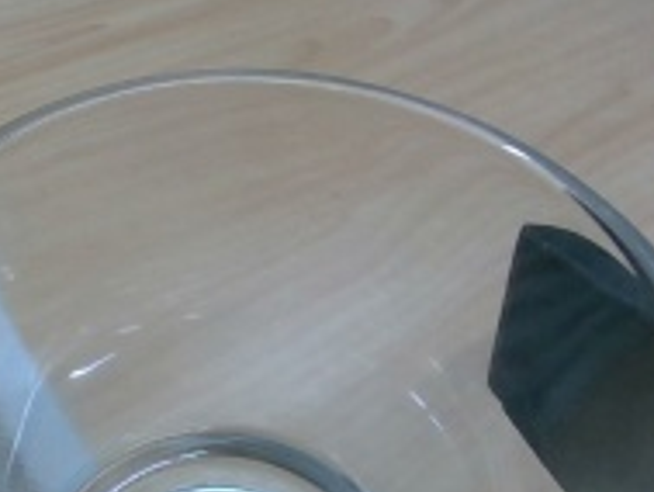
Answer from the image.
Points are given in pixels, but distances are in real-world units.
The vector from the point at (133, 462) to the point at (74, 427) has a length of 0.6 inches.
Relative to the camera, the point at (240, 386) sits at a depth of 5.3 inches.
In the comparison between the point at (517, 77) and the point at (74, 427), the closer to the camera is the point at (74, 427).
The point at (614, 53) and the point at (517, 77) sit about 2.2 inches from each other.
The distance between the lens and the point at (133, 462) is 5.1 inches.
Comparing how far the point at (95, 455) and the point at (327, 53) are from the camera, the farther is the point at (327, 53).
